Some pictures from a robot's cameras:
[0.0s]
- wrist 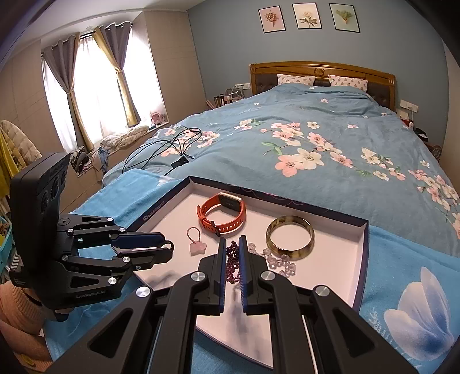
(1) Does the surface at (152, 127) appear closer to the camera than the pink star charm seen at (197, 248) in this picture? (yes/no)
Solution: No.
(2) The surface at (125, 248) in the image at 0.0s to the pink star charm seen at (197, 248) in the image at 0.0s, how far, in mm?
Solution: 91 millimeters.
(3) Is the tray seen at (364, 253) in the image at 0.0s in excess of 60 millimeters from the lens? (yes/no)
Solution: Yes.
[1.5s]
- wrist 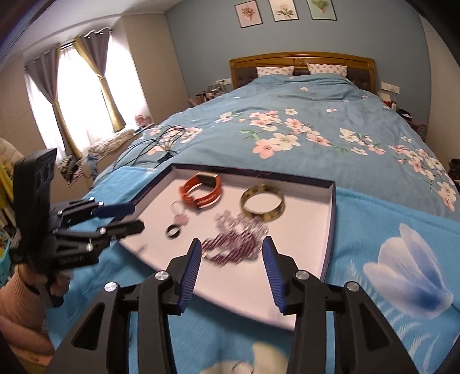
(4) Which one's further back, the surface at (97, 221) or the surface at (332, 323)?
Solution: The surface at (97, 221).
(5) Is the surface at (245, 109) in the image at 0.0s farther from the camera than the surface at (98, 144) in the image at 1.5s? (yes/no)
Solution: No.
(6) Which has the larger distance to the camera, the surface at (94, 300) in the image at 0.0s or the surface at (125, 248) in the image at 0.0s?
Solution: The surface at (125, 248) in the image at 0.0s.
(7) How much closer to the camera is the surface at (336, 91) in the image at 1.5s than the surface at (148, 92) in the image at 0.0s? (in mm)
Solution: 946 millimeters.
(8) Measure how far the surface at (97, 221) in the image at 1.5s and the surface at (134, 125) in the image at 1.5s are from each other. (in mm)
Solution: 2466 millimeters.
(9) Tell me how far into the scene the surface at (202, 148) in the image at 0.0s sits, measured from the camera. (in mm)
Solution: 762 millimeters.
